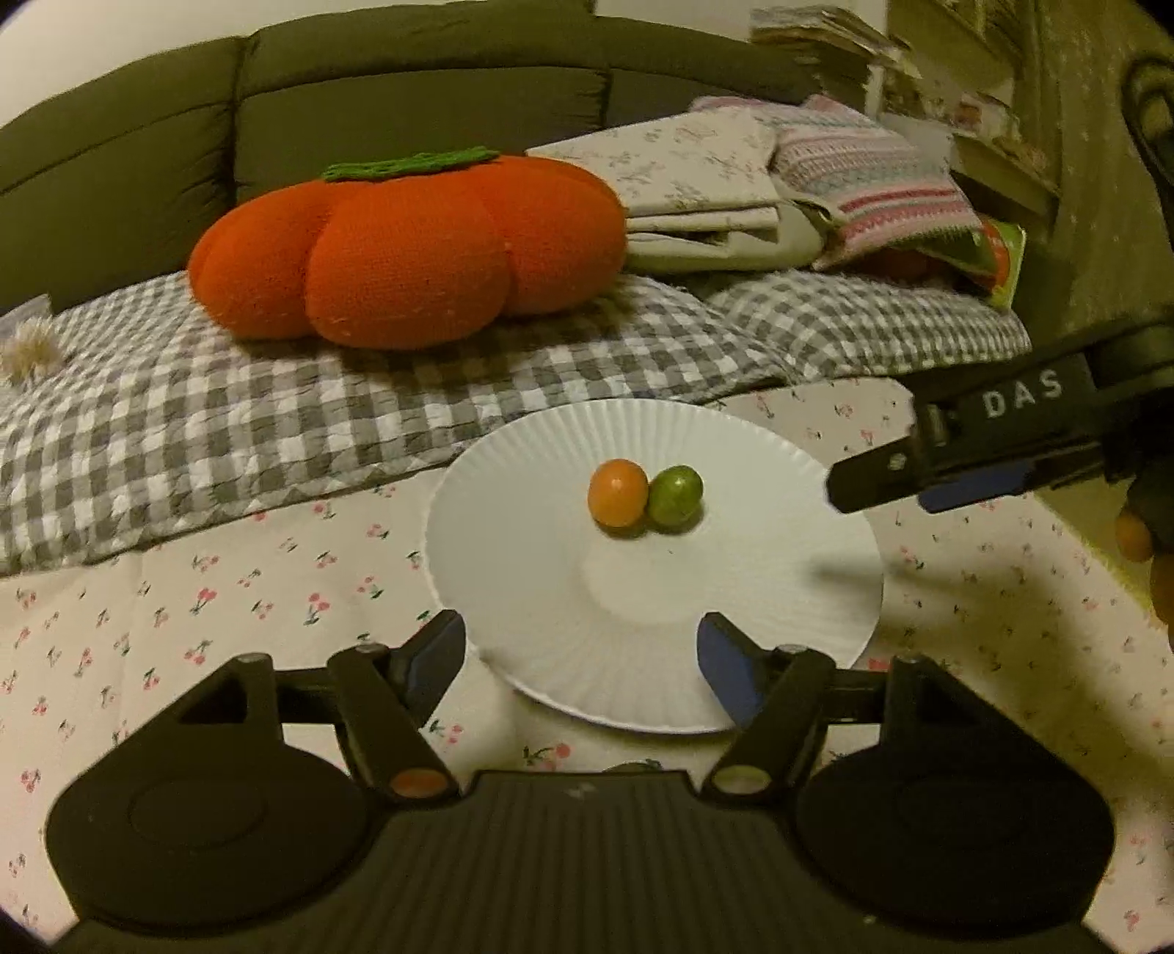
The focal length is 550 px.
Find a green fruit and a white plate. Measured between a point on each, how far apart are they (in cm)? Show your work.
Green fruit: pixel (674, 492), depth: about 27.6 cm
White plate: pixel (585, 617), depth: about 24.3 cm
Offset across the image: about 7.3 cm
Depth offset = 27.6 - 24.3 = 3.3 cm
Straight-line distance = sqrt(offset across the image^2 + depth offset^2) = sqrt(7.3^2 + 3.3^2) = 8.0 cm
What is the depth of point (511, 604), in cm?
22.6
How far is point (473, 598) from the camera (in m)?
0.217
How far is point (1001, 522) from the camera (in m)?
0.308
